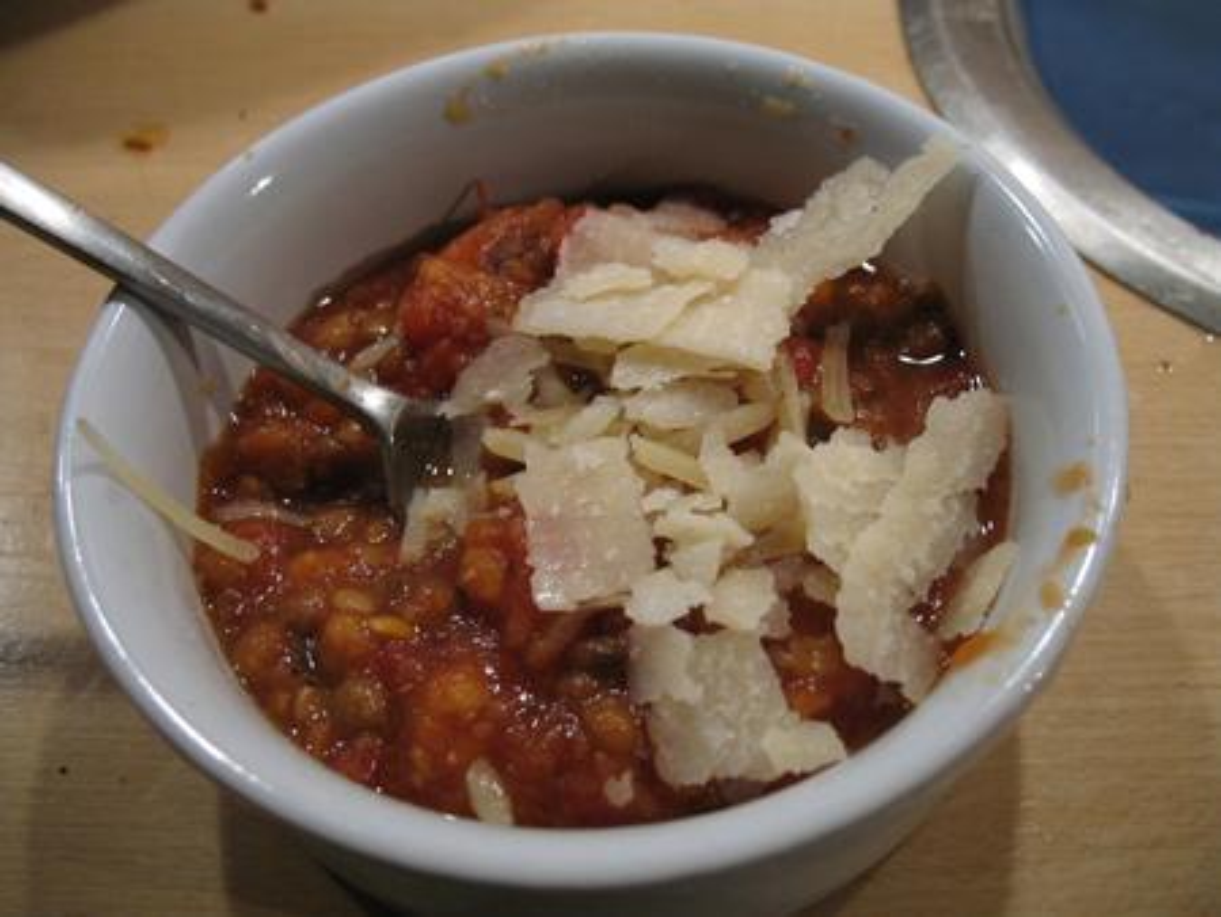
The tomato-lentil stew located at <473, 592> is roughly 3.7in across.
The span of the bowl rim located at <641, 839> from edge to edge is 3.8in.
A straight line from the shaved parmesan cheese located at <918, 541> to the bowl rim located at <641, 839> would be 1.9in long.
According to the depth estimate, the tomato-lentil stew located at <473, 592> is 9.3in from the camera.
